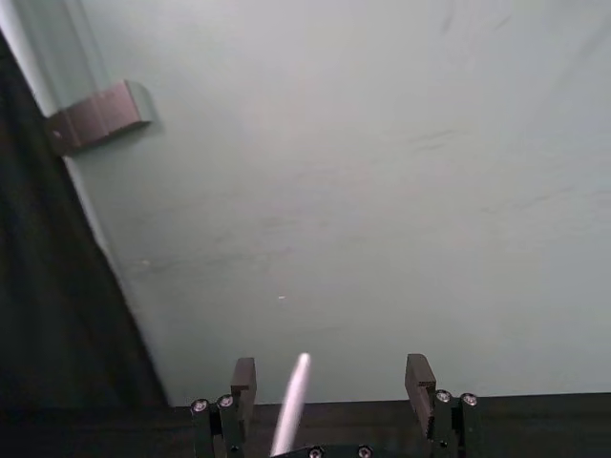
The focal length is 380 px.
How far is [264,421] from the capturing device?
0.472 m

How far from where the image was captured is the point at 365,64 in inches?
25.35

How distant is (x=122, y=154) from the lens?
842 mm

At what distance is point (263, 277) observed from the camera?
32.01 inches

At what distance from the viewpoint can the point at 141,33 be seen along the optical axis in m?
0.752

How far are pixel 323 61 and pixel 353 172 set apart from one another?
7.99 inches

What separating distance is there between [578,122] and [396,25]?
1.055 feet

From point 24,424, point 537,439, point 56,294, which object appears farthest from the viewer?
point 56,294

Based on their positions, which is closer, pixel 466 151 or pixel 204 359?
pixel 466 151

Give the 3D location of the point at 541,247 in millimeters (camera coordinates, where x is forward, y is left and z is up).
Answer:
(632, -402, -30)

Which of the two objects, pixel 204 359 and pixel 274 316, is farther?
pixel 204 359

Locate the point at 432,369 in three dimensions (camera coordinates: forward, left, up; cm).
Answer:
(75.0, -25.7, -28.1)

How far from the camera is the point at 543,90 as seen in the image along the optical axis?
1.887 ft

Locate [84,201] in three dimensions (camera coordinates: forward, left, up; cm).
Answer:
(89.9, 53.1, 6.8)

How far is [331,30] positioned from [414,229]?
381 millimetres

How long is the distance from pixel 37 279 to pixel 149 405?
1.337 feet

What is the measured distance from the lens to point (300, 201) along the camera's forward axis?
0.743 meters

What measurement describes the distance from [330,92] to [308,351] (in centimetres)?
54.0

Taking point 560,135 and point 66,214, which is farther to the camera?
point 66,214

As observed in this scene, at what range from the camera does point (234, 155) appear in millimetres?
760

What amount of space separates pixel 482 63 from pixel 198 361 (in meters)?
0.876

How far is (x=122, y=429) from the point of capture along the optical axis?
551 mm

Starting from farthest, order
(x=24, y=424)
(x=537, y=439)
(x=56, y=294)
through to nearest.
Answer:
(x=56, y=294) > (x=24, y=424) > (x=537, y=439)
